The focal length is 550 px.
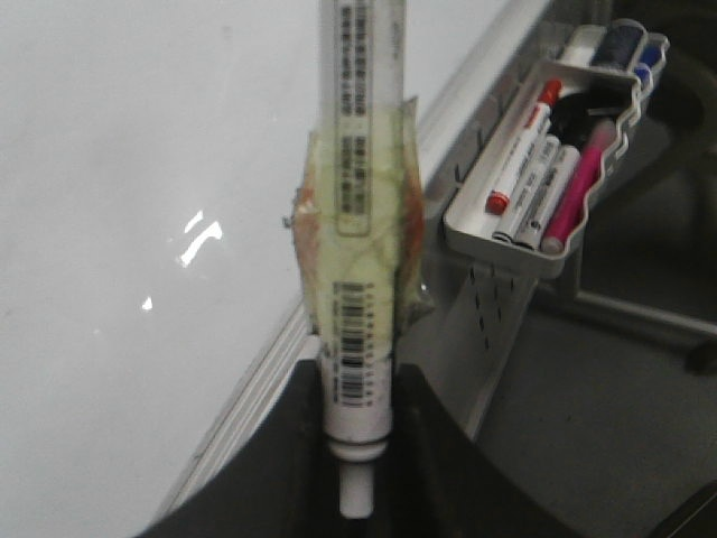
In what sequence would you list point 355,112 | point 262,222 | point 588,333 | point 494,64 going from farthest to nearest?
1. point 588,333
2. point 494,64
3. point 262,222
4. point 355,112

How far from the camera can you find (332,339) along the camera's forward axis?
0.332 ft

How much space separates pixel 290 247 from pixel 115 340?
63 millimetres

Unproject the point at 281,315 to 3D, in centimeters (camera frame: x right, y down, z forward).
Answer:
(-2.6, 2.3, 18.9)

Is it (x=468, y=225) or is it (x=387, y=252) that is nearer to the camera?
(x=387, y=252)

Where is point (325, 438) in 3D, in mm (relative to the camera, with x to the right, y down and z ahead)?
(-6, 36, 103)

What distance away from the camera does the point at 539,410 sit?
0.89 m

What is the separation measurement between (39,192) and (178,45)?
0.219 feet

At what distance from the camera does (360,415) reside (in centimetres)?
10.2

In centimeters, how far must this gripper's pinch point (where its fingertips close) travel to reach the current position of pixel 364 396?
1.5

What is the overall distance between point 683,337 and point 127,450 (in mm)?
964

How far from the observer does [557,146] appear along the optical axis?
1.383 feet

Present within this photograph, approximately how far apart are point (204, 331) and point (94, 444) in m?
0.04

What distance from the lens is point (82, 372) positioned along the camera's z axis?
156 mm

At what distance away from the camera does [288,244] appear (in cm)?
19.5

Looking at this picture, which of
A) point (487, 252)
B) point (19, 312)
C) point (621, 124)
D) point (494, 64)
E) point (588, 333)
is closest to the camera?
point (19, 312)

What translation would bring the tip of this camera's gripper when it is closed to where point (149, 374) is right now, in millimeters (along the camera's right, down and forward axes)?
(-62, 5, 48)

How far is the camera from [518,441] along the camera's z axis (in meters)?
0.87

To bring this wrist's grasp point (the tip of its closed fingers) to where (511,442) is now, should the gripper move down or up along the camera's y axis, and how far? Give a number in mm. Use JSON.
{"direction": "down", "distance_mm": 274}

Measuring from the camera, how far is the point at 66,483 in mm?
149

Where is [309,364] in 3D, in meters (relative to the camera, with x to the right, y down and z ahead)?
(-0.010, 0.023, 0.109)

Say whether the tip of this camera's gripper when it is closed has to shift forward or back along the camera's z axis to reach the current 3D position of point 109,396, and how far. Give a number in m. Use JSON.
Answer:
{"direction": "forward", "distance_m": 0.042}

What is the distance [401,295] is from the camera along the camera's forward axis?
0.335 feet

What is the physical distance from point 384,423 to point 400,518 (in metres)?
0.02

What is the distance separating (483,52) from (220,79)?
13.3 cm

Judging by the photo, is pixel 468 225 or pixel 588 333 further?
pixel 588 333

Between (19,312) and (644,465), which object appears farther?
(644,465)
